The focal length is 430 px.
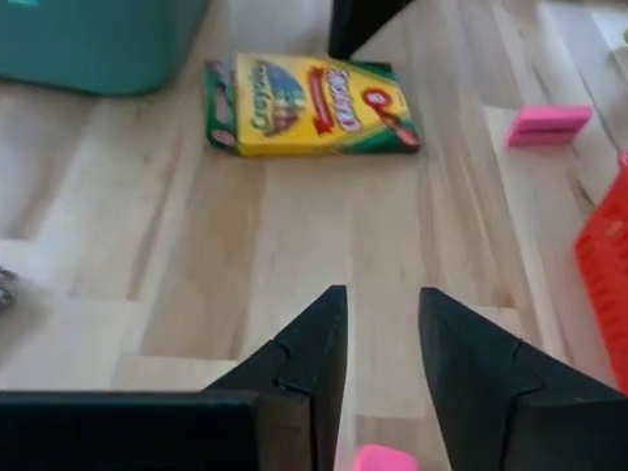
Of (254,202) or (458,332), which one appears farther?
(254,202)

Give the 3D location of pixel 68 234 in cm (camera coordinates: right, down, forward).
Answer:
(-11.6, 0.0, 20.9)

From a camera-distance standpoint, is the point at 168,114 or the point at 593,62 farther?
the point at 593,62

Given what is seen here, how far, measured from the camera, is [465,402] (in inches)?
2.87

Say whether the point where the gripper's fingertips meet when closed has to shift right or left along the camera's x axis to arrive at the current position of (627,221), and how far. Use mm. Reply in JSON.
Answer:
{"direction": "right", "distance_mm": 124}

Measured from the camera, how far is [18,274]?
7.68 inches

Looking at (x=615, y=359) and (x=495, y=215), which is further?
(x=495, y=215)

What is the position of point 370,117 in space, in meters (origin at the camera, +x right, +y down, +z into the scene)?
(0.036, -0.075, 0.267)

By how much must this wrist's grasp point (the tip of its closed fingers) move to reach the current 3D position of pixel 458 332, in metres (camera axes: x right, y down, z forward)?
(0.008, -0.002, -0.032)

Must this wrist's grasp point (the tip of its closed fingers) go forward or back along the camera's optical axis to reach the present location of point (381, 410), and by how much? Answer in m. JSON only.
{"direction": "forward", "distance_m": 0.066}

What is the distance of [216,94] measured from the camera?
0.27m

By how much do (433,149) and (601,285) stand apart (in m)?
0.13

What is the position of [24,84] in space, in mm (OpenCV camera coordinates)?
(-171, -90, 263)

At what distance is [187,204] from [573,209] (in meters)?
0.23

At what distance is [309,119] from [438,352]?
0.652 ft

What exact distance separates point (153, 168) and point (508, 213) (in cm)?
20.6

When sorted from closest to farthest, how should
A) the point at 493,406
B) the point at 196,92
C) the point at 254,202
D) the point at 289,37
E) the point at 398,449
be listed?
the point at 493,406 → the point at 398,449 → the point at 254,202 → the point at 196,92 → the point at 289,37

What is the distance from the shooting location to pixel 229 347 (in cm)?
18.6

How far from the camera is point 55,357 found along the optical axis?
0.18 meters

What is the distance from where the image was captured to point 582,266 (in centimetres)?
21.9

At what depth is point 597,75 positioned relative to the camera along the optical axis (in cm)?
34.4

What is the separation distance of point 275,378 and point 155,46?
23.2 cm

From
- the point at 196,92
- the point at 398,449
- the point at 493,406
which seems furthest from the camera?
the point at 196,92

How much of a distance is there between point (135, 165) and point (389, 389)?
0.577ft

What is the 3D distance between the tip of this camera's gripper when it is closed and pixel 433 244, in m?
0.13

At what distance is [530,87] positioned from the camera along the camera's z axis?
0.32 metres

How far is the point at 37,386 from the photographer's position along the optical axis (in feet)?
0.56
